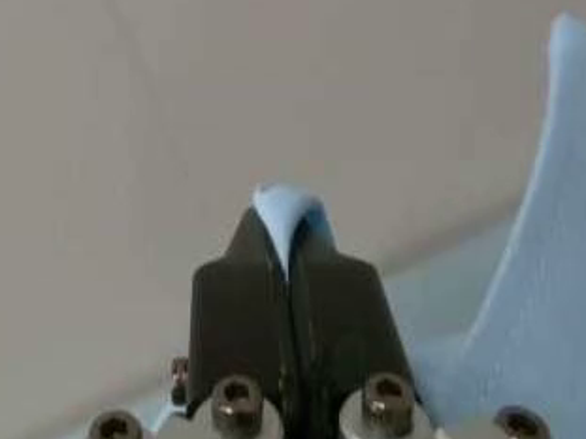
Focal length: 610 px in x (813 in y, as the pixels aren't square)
**How far back from the lens is the spot at pixel column 426, row 80 in millimetres? Just the number.**
628

**From this vantage point, how far off is the spot at pixel column 232, row 12 in millimetres? Just the number.**
566

**is the spot at pixel column 285, row 78 behind the spot at pixel column 389, row 221 depth-wise**
No.

**Not the pixel distance, the real one: how far is the spot at pixel column 219, row 181 from the spot at pixel column 389, row 221 in millimetres? Just the number.**
192

**I want to know how far the spot at pixel column 285, row 78 is from the spot at pixel column 426, row 80. I need it in millimetres. Just the number.**
140

**From the camera's point of view, is the spot at pixel column 219, row 181 more than 300 millimeters away?**
Yes.

